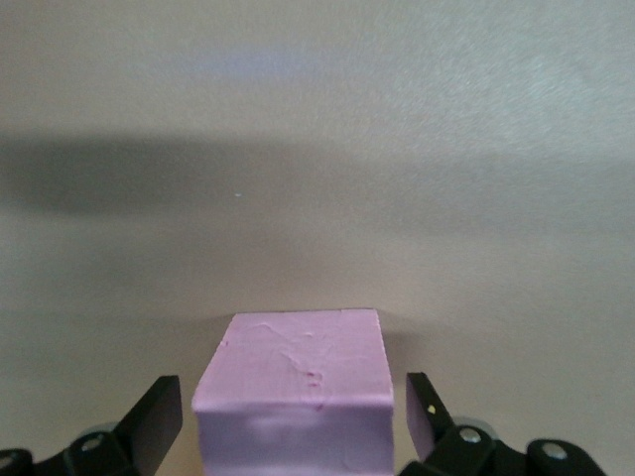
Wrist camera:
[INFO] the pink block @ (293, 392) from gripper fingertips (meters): 0.051
